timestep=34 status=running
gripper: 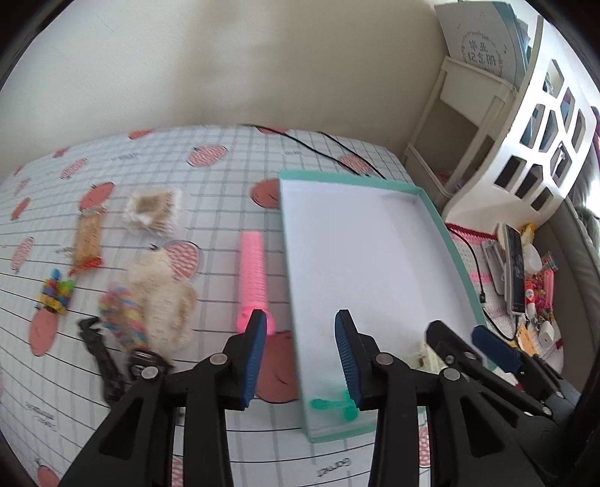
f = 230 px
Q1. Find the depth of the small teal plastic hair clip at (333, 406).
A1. 0.158 m

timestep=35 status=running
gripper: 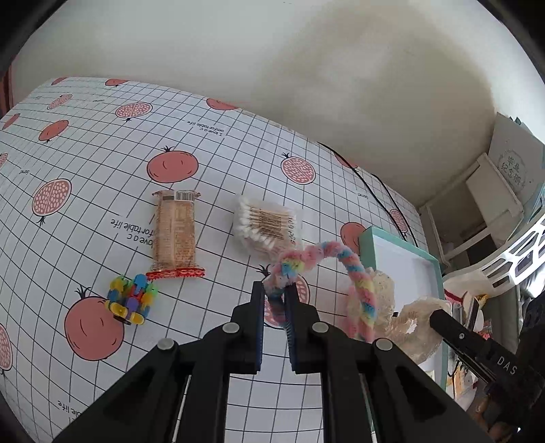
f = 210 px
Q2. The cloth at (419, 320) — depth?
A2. 0.162 m

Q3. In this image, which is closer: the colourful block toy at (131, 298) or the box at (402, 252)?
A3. The colourful block toy

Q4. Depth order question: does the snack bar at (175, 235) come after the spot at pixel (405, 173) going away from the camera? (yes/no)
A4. No

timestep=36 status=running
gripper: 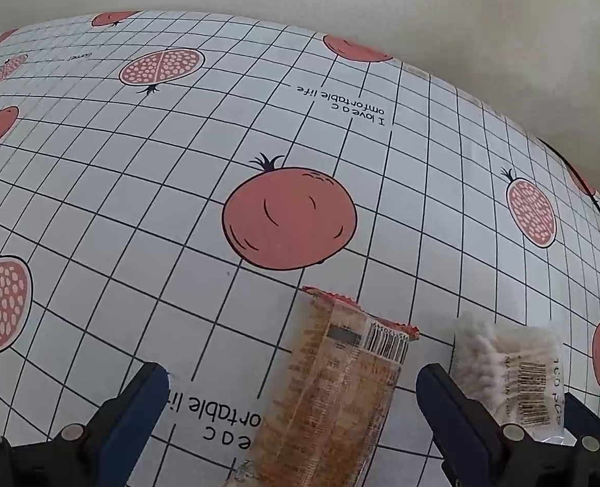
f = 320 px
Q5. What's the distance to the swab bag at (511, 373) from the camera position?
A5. 0.112 m

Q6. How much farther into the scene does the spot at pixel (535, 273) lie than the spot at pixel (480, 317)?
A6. 0.047 m

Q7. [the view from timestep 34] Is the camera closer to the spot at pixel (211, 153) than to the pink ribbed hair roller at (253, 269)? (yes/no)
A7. No

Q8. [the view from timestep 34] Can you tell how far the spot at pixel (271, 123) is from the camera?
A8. 0.478 m

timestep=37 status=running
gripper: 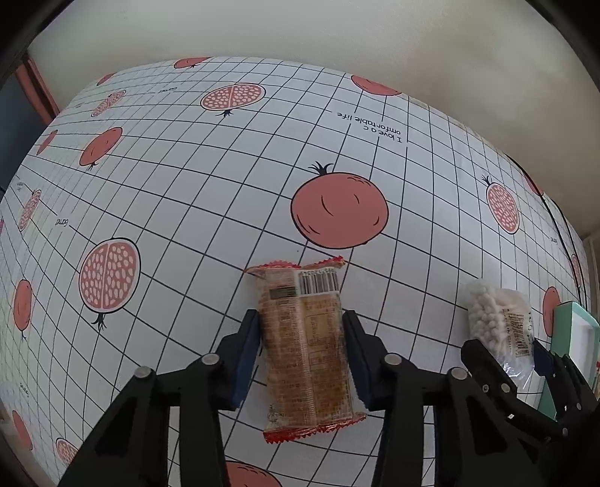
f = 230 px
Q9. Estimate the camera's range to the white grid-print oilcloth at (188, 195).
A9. 0.155 m

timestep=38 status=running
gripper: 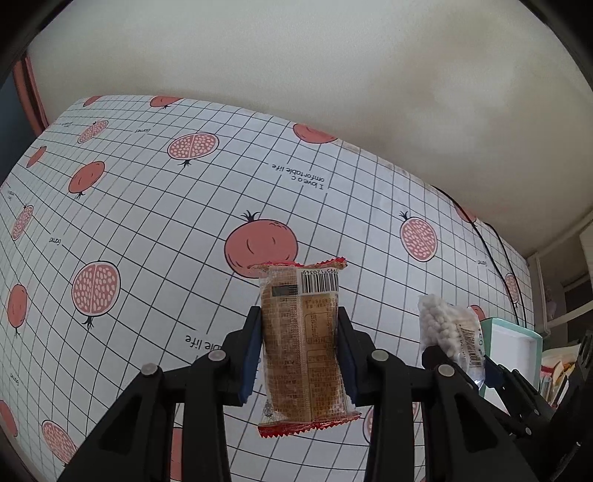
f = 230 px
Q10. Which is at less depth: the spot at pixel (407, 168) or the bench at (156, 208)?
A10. The bench at (156, 208)

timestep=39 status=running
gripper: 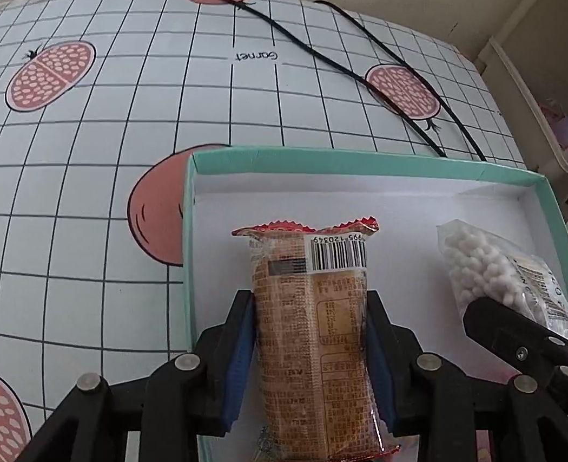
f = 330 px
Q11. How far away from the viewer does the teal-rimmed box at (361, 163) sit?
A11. 0.152 m

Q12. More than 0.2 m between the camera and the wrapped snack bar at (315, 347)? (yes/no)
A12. No

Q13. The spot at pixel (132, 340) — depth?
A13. 0.123 m

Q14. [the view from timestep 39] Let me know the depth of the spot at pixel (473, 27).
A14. 0.330 m

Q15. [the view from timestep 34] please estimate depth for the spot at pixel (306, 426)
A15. 0.132 m

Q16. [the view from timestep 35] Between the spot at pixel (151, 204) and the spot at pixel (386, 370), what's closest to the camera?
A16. The spot at pixel (386, 370)

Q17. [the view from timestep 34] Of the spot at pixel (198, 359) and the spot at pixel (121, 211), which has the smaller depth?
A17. The spot at pixel (198, 359)

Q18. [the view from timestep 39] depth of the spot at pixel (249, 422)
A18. 0.118 m

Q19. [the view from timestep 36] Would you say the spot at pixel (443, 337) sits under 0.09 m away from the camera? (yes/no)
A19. No

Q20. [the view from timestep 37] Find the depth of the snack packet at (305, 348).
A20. 0.107 m

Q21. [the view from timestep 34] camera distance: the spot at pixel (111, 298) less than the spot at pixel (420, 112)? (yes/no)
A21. Yes

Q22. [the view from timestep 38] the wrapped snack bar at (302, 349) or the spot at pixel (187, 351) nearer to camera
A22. The wrapped snack bar at (302, 349)

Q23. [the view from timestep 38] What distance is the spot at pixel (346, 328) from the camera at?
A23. 0.098 m

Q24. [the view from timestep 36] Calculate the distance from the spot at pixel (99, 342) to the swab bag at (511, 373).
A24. 0.192 m

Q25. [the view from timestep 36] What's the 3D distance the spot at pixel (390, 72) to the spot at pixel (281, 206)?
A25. 0.186 m

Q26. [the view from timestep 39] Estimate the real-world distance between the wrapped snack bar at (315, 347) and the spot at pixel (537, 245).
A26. 0.194 m

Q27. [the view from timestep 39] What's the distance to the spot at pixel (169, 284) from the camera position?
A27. 0.136 m

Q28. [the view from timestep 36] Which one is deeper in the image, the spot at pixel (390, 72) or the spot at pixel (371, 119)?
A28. The spot at pixel (390, 72)

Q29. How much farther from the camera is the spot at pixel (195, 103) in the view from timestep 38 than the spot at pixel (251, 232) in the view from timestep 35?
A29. 0.097 m

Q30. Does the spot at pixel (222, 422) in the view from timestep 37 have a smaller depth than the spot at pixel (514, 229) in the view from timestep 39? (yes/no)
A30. Yes

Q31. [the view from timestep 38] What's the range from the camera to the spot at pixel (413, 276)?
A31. 0.240 m

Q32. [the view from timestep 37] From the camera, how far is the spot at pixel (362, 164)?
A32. 0.173 m

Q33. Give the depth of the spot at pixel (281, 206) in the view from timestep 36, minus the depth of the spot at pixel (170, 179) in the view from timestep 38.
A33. -0.065 m

